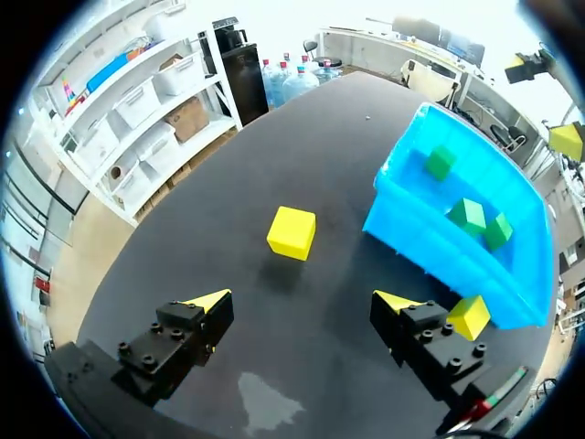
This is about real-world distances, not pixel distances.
direct distance pixel (182, 227)–pixel (202, 231) = 1.2 in.
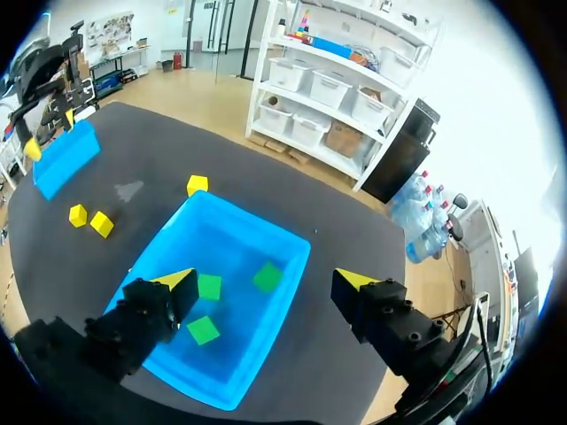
direct distance pixel (341, 224)–pixel (319, 68) = 58.0 in.
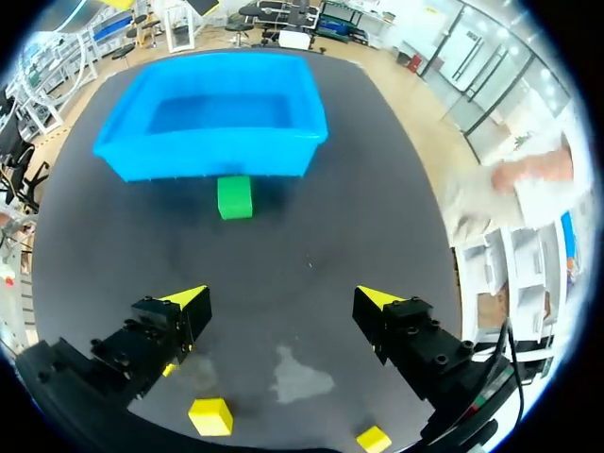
direct distance pixel (165, 310)–pixel (413, 112) = 92.2 in.
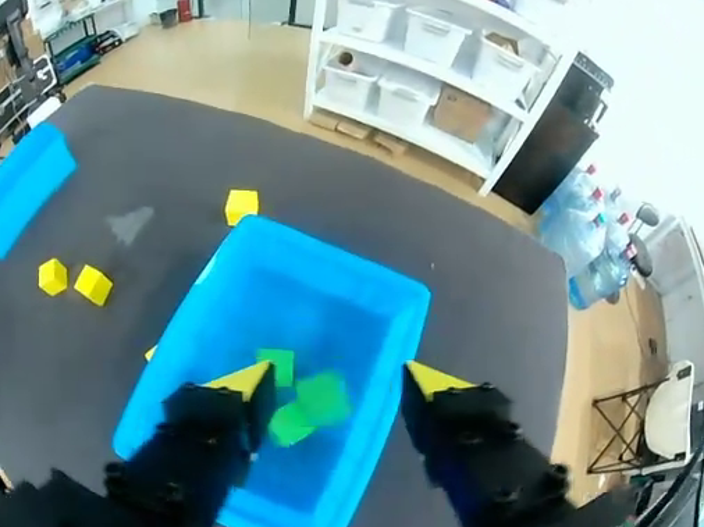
direct distance pixel (491, 159)–pixel (532, 163) = 9.5 in.
